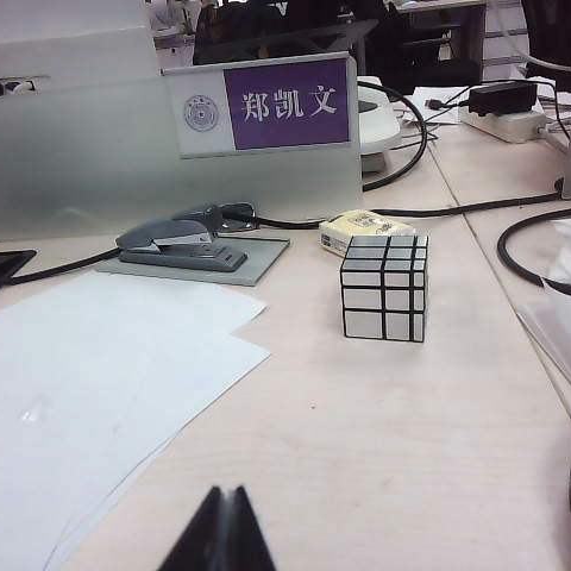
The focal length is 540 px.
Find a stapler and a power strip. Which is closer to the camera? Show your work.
Stapler: at (176, 240), depth ≈ 52.0 cm
Power strip: at (514, 127), depth ≈ 75.0 cm
Depths: 52.0 < 75.0
Closer to the camera: stapler
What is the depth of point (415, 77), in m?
3.148
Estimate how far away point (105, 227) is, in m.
0.643
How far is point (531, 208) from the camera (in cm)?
56.1
